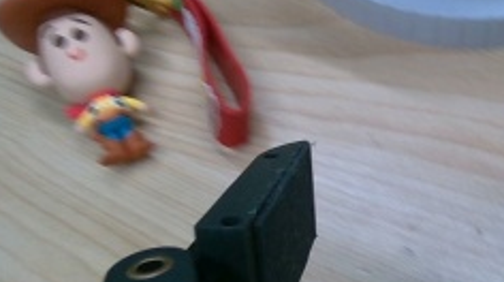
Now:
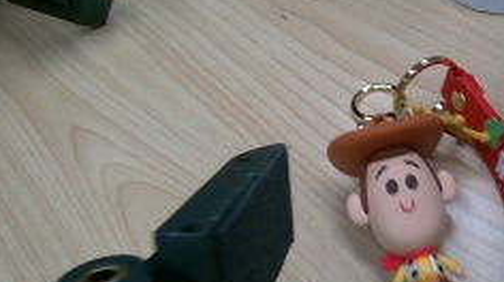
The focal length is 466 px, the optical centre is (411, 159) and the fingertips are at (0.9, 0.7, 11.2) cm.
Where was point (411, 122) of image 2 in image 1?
out of view
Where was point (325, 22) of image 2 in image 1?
out of view
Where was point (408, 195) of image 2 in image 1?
[77, 46]
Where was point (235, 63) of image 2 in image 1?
out of view
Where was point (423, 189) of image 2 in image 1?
[97, 42]
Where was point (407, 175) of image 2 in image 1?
[73, 30]
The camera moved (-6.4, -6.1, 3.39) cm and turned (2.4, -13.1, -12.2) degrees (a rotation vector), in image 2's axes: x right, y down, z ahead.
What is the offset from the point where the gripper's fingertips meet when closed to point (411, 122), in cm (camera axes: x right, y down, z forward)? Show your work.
Match in image 1: out of view, so can't triangulate
Estimated depth ≈ 15.0 cm
Right of the camera = (x - centre x) * depth / focal length = (411 - 411) * 15.0 / 466 = 0.0 cm
Down from the camera = (y - centre y) * depth / focal length = (122 - 159) * 15.0 / 466 = -1.2 cm
Offset = (right, down, depth) - fingertips = (0.0, -1.2, 15.0) - (0.9, 0.7, 11.2) = (-0.9, -1.9, 3.8) cm
Between the fingers? no
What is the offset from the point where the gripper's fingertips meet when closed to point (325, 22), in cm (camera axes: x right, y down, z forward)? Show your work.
Match in image 1: out of view, so can't triangulate
Estimated depth ≈ 23.4 cm
Right of the camera = (x - centre x) * depth / focal length = (325 - 411) * 23.4 / 466 = -4.3 cm
Down from the camera = (y - centre y) * depth / focal length = (22 - 159) * 23.4 / 466 = -6.9 cm
Offset = (right, down, depth) - fingertips = (-4.3, -6.9, 23.4) - (0.9, 0.7, 11.2) = (-5.2, -7.6, 12.2) cm
Between the fingers? no
